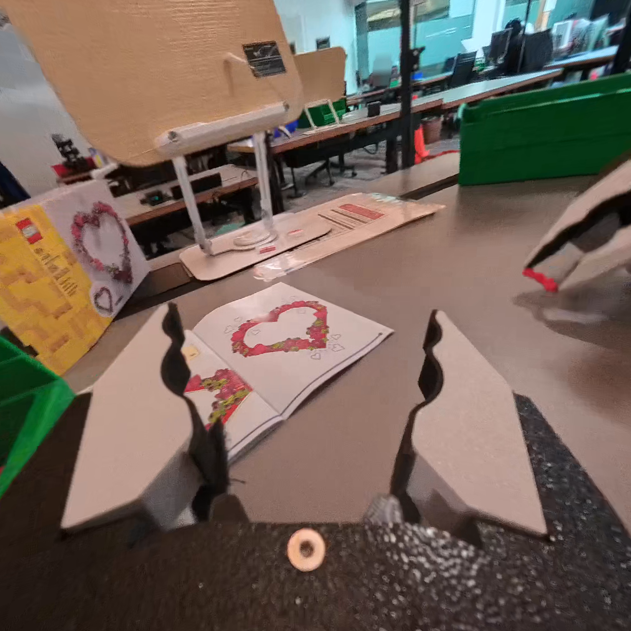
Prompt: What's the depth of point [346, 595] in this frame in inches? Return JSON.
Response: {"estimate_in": 1.7}

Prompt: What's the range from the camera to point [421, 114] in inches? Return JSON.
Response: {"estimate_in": 79.5}

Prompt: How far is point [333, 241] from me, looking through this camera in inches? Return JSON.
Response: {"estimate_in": 18.3}

